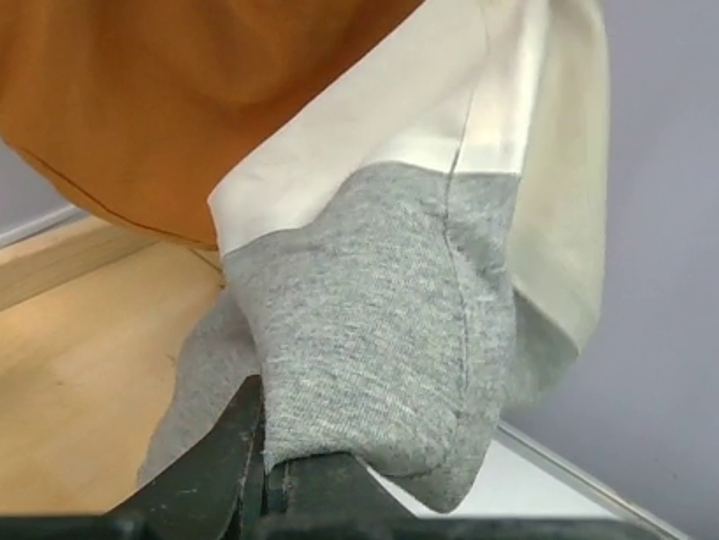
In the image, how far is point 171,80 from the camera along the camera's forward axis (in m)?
0.292

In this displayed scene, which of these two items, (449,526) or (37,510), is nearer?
(449,526)

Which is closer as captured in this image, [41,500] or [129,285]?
[41,500]

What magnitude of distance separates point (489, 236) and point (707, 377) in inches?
20.45

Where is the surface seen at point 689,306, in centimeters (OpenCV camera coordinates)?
(26.1, 3.0, 56.2)

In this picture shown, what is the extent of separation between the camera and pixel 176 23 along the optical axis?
0.278 meters

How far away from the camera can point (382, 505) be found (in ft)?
0.260

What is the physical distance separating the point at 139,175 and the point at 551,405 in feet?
1.529

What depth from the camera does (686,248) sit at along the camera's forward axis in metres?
0.547

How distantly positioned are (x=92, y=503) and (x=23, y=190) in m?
0.302

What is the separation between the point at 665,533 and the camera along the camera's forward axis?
24.03 inches

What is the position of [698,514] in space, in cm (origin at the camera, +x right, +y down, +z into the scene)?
(30.3, 21.9, 62.2)

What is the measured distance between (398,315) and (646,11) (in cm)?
46.0

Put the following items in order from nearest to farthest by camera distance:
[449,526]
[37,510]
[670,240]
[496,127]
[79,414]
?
[449,526] < [496,127] < [37,510] < [79,414] < [670,240]

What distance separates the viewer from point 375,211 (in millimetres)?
146

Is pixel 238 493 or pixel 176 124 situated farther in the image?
pixel 176 124

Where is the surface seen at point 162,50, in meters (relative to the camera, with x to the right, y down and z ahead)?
(-0.082, -0.091, 0.285)

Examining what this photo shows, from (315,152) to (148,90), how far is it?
0.146 meters

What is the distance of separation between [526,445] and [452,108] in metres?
0.531

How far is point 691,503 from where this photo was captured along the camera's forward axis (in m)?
0.622

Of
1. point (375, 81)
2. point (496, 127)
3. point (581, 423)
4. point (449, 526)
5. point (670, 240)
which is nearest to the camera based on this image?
point (449, 526)

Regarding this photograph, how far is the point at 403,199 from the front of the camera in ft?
0.482

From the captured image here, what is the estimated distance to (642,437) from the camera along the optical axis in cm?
61.9
